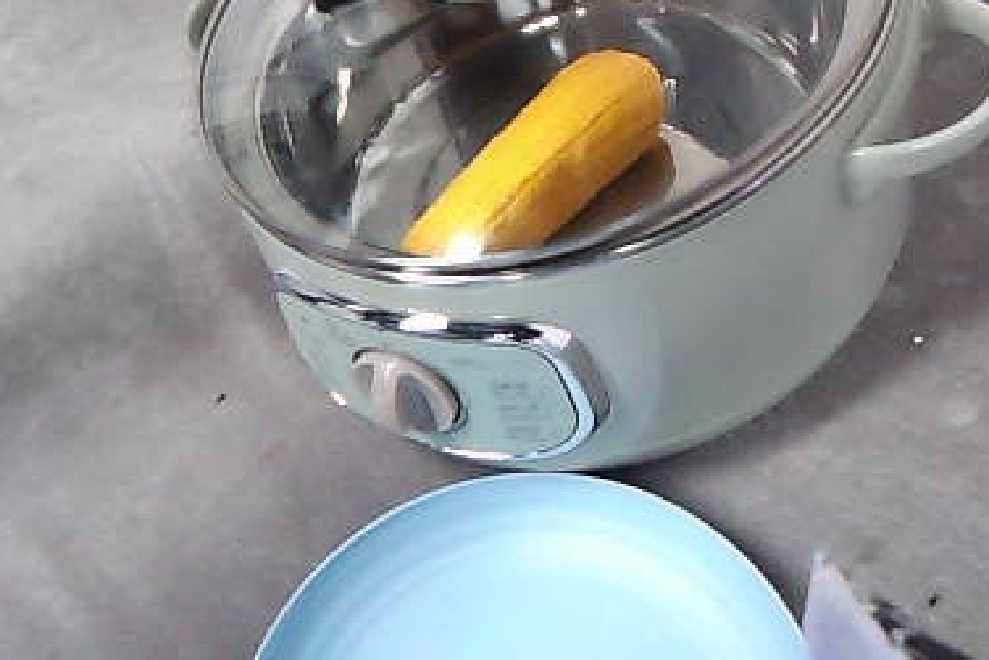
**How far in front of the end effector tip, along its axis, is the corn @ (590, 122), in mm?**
Roughly 332mm.

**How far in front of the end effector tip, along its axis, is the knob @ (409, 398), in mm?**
Roughly 249mm.

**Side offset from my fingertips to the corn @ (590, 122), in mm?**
Right by 68mm.

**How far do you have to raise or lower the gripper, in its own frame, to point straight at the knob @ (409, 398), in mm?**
Down by 73mm.

